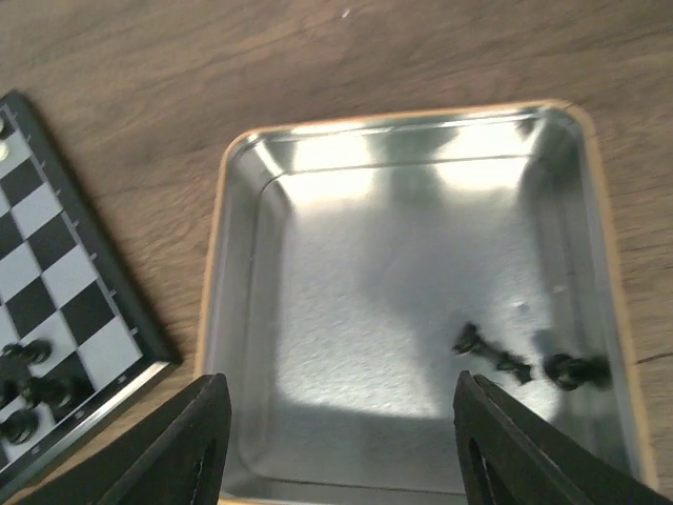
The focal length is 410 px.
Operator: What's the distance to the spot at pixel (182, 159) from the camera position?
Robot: about 0.300 meters
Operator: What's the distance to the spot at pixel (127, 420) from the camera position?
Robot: about 0.247 meters
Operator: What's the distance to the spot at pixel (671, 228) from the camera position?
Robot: about 0.217 meters
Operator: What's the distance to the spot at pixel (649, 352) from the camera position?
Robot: about 0.202 meters
